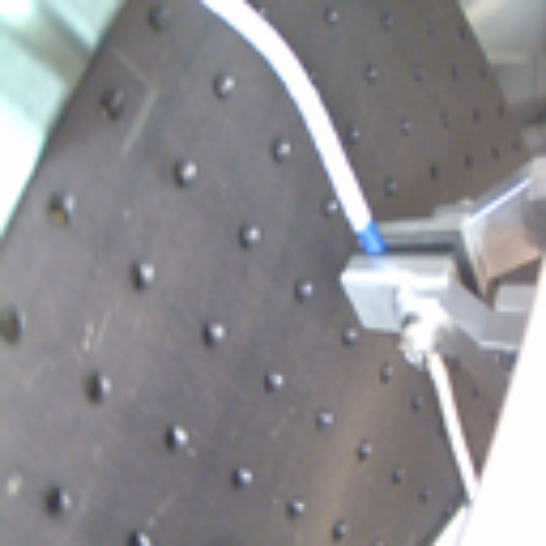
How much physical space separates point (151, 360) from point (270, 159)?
0.194ft

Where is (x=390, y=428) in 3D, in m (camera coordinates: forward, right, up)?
(0.172, 0.049, -0.047)

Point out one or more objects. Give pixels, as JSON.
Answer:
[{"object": "clip", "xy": [415, 287]}, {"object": "cable", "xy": [300, 108]}]

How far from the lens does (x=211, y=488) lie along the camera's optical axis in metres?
0.12

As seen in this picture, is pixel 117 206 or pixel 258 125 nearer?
pixel 117 206

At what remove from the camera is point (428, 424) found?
0.19 m

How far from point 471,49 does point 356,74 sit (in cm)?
10.5

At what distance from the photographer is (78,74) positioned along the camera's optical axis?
9.4cm

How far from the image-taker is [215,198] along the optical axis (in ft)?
0.42

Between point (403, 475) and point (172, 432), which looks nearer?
point (172, 432)

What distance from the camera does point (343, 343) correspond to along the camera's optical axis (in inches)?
6.25

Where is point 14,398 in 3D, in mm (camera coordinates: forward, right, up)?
(93, -60, -22)

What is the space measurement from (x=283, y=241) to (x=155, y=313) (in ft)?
0.15

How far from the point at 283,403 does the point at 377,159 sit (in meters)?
0.08

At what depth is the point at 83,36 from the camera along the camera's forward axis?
3.64 inches

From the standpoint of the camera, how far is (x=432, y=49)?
0.650ft

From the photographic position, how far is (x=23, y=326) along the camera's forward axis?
95 millimetres

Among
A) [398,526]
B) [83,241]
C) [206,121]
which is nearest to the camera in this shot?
[83,241]
